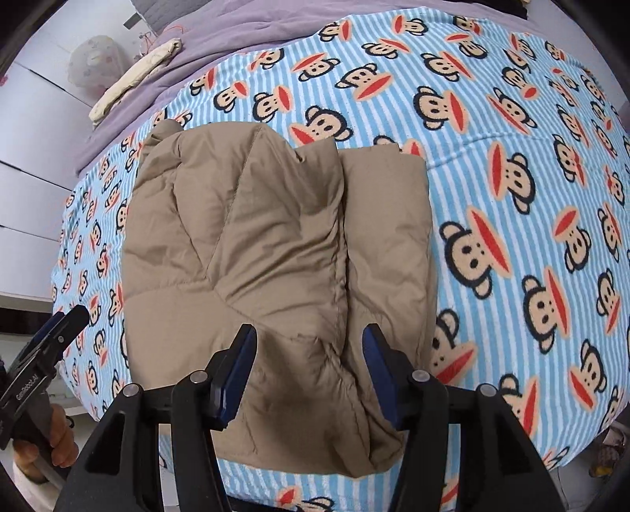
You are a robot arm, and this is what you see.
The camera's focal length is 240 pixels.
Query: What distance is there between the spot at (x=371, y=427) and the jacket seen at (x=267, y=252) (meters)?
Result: A straight line from the spot at (x=371, y=427) to the jacket seen at (x=267, y=252) would be 0.126 meters long.
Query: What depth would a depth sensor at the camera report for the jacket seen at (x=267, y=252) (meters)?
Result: From where the picture was taken, the jacket seen at (x=267, y=252) is about 0.148 meters away.
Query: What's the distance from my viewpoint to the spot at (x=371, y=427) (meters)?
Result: The estimated depth of the spot at (x=371, y=427) from the camera is 0.119 meters.
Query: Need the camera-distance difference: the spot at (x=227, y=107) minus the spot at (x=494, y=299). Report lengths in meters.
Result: Taking the spot at (x=494, y=299) as the reference, the spot at (x=227, y=107) is farther away by 0.149 meters.
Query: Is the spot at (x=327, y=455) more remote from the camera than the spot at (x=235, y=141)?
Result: No.
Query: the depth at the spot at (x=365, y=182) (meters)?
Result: The spot at (x=365, y=182) is at a depth of 0.159 meters.
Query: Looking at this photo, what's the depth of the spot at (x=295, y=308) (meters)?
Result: In this image, the depth of the spot at (x=295, y=308) is roughly 0.141 meters.
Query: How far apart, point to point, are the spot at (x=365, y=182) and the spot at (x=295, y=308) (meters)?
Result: The Euclidean distance from the spot at (x=365, y=182) to the spot at (x=295, y=308) measures 0.098 meters.
